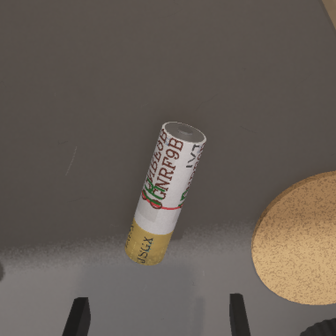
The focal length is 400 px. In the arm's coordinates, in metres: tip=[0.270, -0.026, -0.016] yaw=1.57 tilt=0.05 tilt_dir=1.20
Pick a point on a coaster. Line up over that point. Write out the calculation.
Coaster: pixel (332, 237)
Spot straight below the gripper: (159, 204)
Error right in the picture ~ 0.093 m
Error up in the picture ~ -0.039 m
Picture right, in the arm's axes = (cos(yaw), sin(yaw)) = (cos(1.57), sin(1.57)) = (0.001, 1.000)
Picture up, in the arm's axes = (-sin(yaw), cos(yaw)) = (-1.000, 0.001)
Move = error right * picture right + error up * picture up = 0.093 * (0.001, 1.000) + (-0.039) * (-1.000, 0.001) = (0.039, 0.093) m
Target = tip + move = (0.270, -0.026) + (0.039, 0.093) = (0.309, 0.067) m
Distance to move = sqrt(0.039**2 + 0.093**2) = 0.101 m
Lined up to begin with (within 0.02 m)? 0.101 >= 0.02, so no
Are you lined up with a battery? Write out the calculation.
Battery: pixel (164, 192)
Spot straight below the gripper: (159, 204)
Error right in the picture ~ 0.003 m
Error up in the picture ~ 0.006 m
Picture right, in the arm's axes = (cos(yaw), sin(yaw)) = (cos(1.57), sin(1.57)) = (0.001, 1.000)
Picture up, in the arm's axes = (-sin(yaw), cos(yaw)) = (-1.000, 0.001)
Move = error right * picture right + error up * picture up = 0.003 * (0.001, 1.000) + 0.006 * (-1.000, 0.001) = (-0.006, 0.003) m
Target = tip + move = (0.270, -0.026) + (-0.006, 0.003) = (0.264, -0.023) m
Distance to move = sqrt((-0.006)**2 + 0.003**2) = 0.007 m
Lined up (within 0.02 m)? 0.007 < 0.02, so yes
